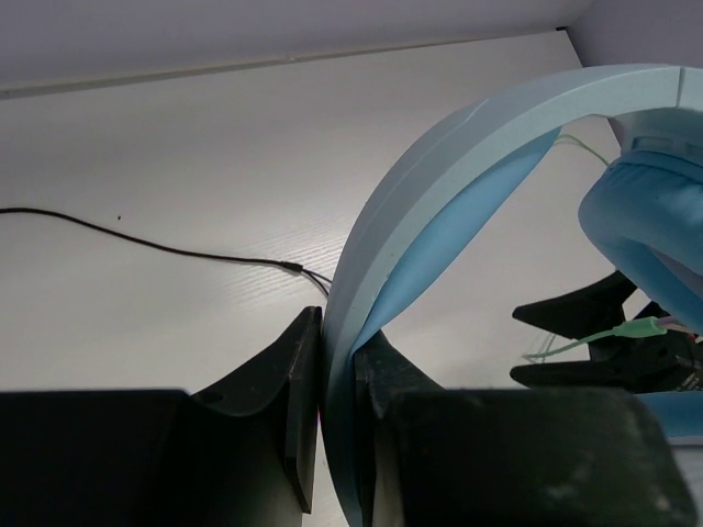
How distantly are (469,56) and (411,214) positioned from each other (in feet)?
2.326

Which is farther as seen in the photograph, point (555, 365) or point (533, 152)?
point (555, 365)

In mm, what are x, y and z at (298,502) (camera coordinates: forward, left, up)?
(89, 12, -49)

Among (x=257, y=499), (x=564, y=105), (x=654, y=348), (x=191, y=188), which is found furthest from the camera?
(x=191, y=188)

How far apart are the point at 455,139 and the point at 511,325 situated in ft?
1.809

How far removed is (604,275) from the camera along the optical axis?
2.223ft

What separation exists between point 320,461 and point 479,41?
0.689 m

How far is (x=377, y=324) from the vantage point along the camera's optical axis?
0.355 ft

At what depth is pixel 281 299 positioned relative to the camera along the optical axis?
518 mm

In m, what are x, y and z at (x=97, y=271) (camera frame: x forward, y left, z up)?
(0.464, 0.280, -0.002)

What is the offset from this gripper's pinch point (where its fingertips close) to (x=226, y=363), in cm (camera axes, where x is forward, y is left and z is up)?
(33.3, 13.8, -9.0)

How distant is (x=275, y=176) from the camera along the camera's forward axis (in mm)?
551

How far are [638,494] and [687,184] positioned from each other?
0.422 feet

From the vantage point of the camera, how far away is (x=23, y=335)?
0.431m

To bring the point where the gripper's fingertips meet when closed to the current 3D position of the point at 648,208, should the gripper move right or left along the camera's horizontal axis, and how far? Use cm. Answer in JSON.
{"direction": "right", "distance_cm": 9.7}

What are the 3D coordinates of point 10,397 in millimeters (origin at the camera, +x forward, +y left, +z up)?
(33, 27, -10)

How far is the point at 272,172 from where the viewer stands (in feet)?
1.809

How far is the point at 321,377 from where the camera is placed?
117 mm

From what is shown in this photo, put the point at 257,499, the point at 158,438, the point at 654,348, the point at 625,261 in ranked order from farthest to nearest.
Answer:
the point at 654,348 → the point at 625,261 → the point at 257,499 → the point at 158,438

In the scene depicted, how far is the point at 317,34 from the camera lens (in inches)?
22.93

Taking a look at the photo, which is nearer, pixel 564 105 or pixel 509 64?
pixel 564 105

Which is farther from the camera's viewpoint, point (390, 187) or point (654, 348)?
point (654, 348)

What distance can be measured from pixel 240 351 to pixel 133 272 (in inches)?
5.79

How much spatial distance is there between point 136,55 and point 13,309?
1.046 ft

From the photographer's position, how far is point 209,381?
0.474 meters

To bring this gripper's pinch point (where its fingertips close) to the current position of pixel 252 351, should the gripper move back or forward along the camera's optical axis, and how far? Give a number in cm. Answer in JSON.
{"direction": "forward", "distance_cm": 34.3}

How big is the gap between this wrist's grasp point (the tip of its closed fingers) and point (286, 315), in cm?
37.5
